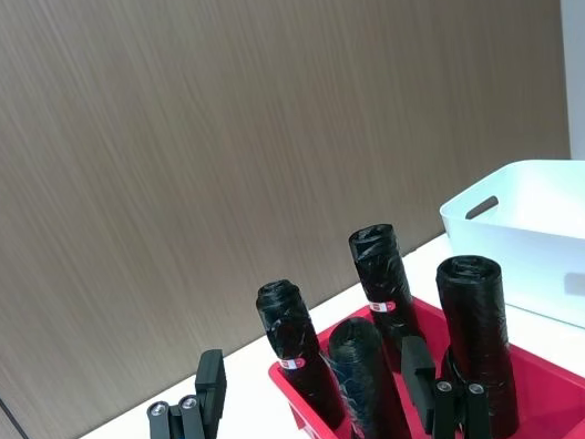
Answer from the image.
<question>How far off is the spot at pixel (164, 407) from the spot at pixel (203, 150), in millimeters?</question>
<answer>The distance is about 416 millimeters.</answer>
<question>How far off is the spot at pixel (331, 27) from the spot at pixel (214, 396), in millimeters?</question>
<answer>The distance is about 537 millimeters.</answer>
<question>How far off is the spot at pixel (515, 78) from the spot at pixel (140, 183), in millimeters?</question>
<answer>The distance is about 648 millimeters.</answer>
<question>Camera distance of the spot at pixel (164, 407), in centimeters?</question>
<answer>I'd say 15.8 centimeters.</answer>
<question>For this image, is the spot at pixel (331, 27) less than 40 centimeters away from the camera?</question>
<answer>no</answer>
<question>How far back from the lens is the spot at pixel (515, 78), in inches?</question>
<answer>I'd say 29.5 inches.</answer>
